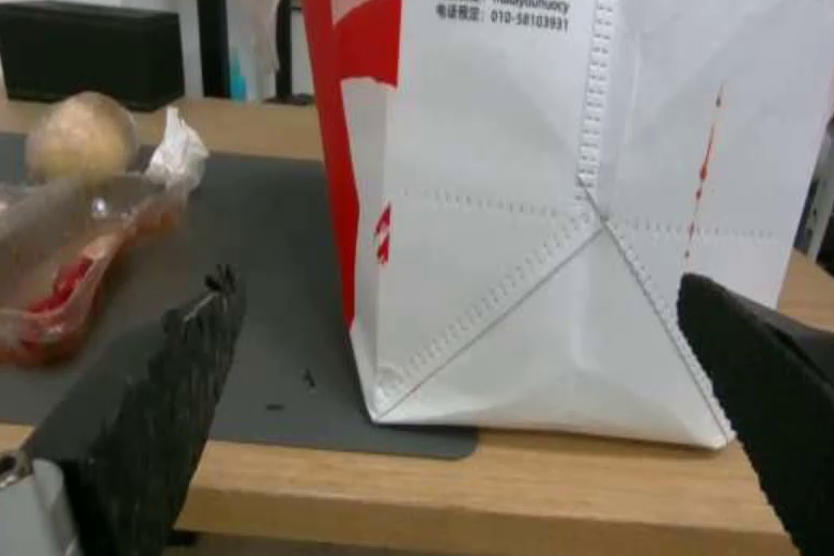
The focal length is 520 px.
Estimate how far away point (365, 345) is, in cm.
29.3
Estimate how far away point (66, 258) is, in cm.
37.1
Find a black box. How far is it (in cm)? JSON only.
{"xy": [88, 48], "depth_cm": 70.0}
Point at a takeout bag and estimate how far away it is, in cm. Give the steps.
Pixel: (571, 173)
Opposite edges: (328, 177), (809, 177)
Span in the image = 809 - 328 = 481 px
True span ≈ 24.1 cm
Distance from the camera = focal length * true span / span in the image = 520 * 24.1 / 481 = 26.1 cm
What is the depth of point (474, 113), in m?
0.241
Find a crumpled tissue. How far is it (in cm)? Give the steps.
Pixel: (175, 152)
Opposite edges: (158, 145), (205, 162)
Span in the image = sqrt((205 - 158)^2 + (162 - 145)^2) = 50 px
True span ≈ 4.6 cm
Distance from the camera = focal length * true span / span in the image = 520 * 4.6 / 50 = 47.8 cm
